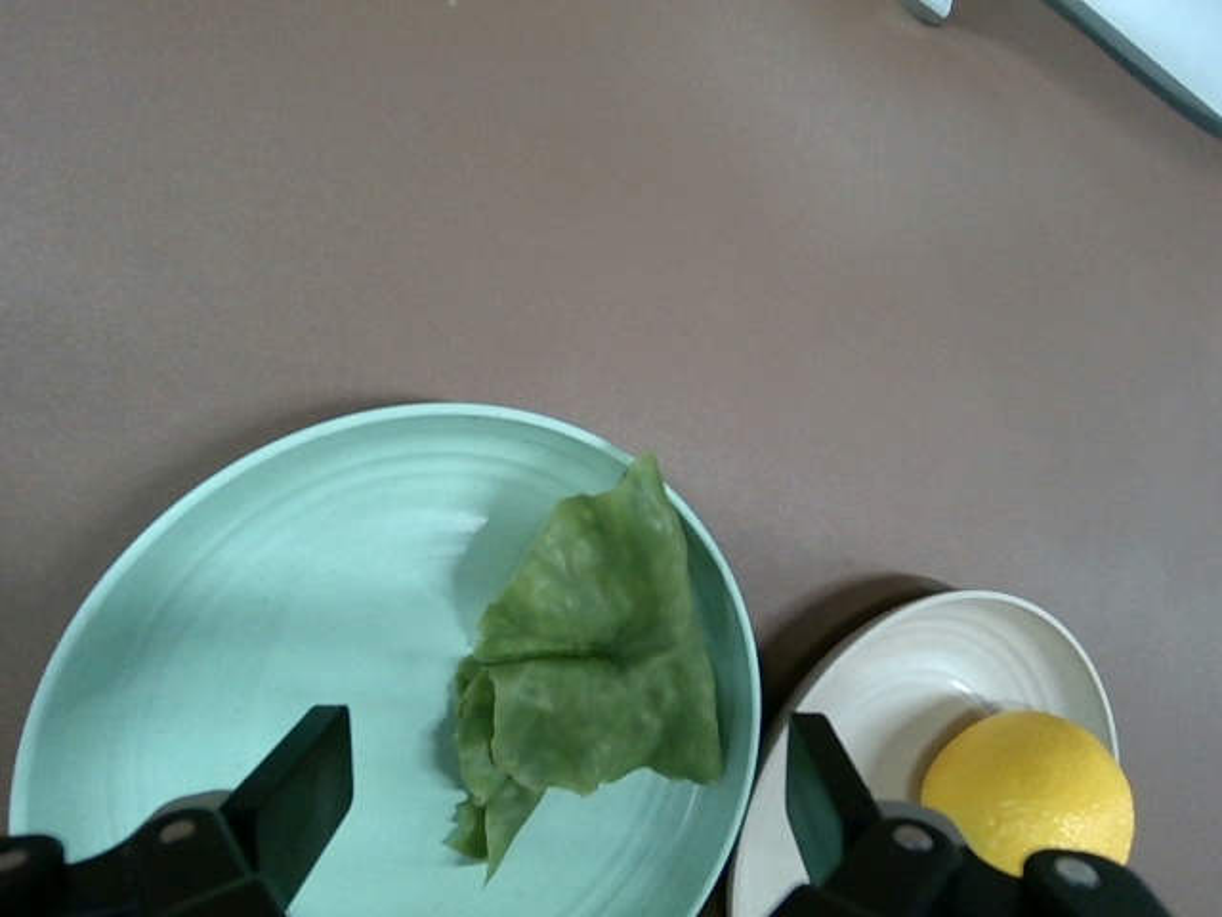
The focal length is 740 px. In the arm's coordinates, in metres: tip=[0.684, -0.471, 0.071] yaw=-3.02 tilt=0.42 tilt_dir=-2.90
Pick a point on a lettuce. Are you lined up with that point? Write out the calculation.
Lettuce: at (583, 688)
Spot straight below the gripper: (506, 678)
Offset right in the picture: about 0.021 m
Offset up in the picture: about -0.006 m
Picture right, in the arm's axes = (cos(yaw), sin(yaw)) = (cos(-3.02), sin(-3.02)) = (-0.993, -0.121)
Picture up, in the arm's axes = (-sin(yaw), cos(yaw)) = (0.121, -0.993)
Move = offset right * picture right + offset up * picture up = 0.021 * (-0.993, -0.121) + (-0.006) * (0.121, -0.993) = (-0.022, 0.003) m
Target = tip + move = (0.684, -0.471) + (-0.022, 0.003) = (0.662, -0.468) m
Distance to move = sqrt((-0.022)^2 + 0.003^2) = 0.022 m
Lined up (within 0.02 m)? 0.022 >= 0.02, so no
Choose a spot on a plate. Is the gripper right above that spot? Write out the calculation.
Plate: at (333, 568)
Spot straight below the gripper: (506, 678)
Offset right in the picture: about -0.045 m
Offset up in the picture: about 0.034 m
Picture right, in the arm's axes = (cos(yaw), sin(yaw)) = (cos(-3.02), sin(-3.02)) = (-0.993, -0.121)
Picture up, in the arm's axes = (-sin(yaw), cos(yaw)) = (0.121, -0.993)
Move = offset right * picture right + offset up * picture up = -0.045 * (-0.993, -0.121) + 0.034 * (0.121, -0.993) = (0.049, -0.028) m
Target = tip + move = (0.684, -0.471) + (0.049, -0.028) = (0.733, -0.499) m
Distance to move = sqrt(0.049^2 + (-0.028)^2) = 0.056 m
Lined up (within 0.02 m)? 0.056 >= 0.02, so no
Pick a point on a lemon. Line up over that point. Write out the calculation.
Lemon: at (1024, 782)
Spot straight below the gripper: (506, 678)
Offset right in the picture: about 0.170 m
Offset up in the picture: about -0.053 m
Picture right, in the arm's axes = (cos(yaw), sin(yaw)) = (cos(-3.02), sin(-3.02)) = (-0.993, -0.121)
Picture up, in the arm's axes = (-sin(yaw), cos(yaw)) = (0.121, -0.993)
Move = offset right * picture right + offset up * picture up = 0.170 * (-0.993, -0.121) + (-0.053) * (0.121, -0.993) = (-0.175, 0.032) m
Target = tip + move = (0.684, -0.471) + (-0.175, 0.032) = (0.509, -0.439) m
Distance to move = sqrt((-0.175)^2 + 0.032^2) = 0.178 m
Lined up to begin with (within 0.02 m)? 0.178 >= 0.02, so no
